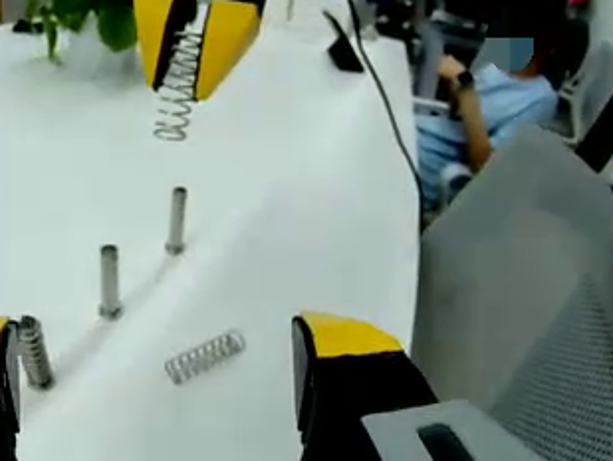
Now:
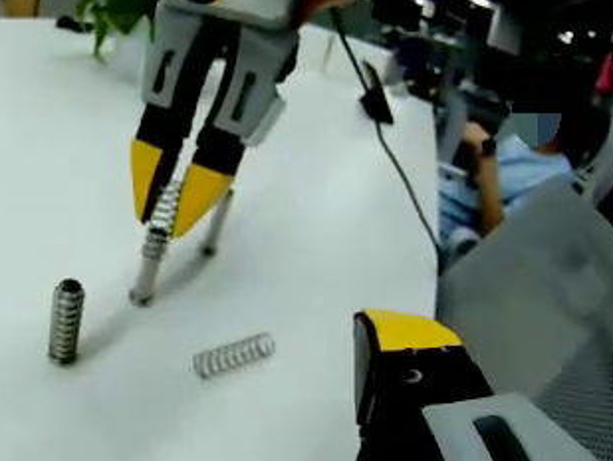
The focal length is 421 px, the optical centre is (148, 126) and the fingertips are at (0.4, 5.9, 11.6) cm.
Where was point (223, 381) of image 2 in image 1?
[197, 383]
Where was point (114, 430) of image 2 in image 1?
[94, 445]
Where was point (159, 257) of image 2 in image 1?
[116, 273]
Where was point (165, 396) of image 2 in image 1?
[140, 406]
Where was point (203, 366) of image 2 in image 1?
[176, 371]
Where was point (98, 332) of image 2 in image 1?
[70, 352]
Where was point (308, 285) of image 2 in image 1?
[281, 268]
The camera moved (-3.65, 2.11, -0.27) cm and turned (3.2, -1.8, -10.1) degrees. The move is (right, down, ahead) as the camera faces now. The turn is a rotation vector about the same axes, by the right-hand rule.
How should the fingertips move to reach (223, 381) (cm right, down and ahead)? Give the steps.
Same point in image 1: (197, 383)
Lens distortion: too large to triangulate
Depth by eye ≈ 21.2 cm
Right of the camera ≈ 4.4 cm
Down from the camera ≈ 15.0 cm
From the fingertips = (right, down, depth) - fingertips = (4.4, 15.0, 21.2) - (0.4, 5.9, 11.6) = (4.0, 9.1, 9.6) cm
Between the fingers? no
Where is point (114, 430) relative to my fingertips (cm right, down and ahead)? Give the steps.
Same point in image 1: (94, 445)
Lens distortion: too large to triangulate
Depth by eye ≈ 17.0 cm
Right of the camera ≈ -1.7 cm
Down from the camera ≈ 15.2 cm
From the fingertips = (right, down, depth) - fingertips = (-1.7, 15.2, 17.0) - (0.4, 5.9, 11.6) = (-2.1, 9.3, 5.4) cm
Between the fingers? no
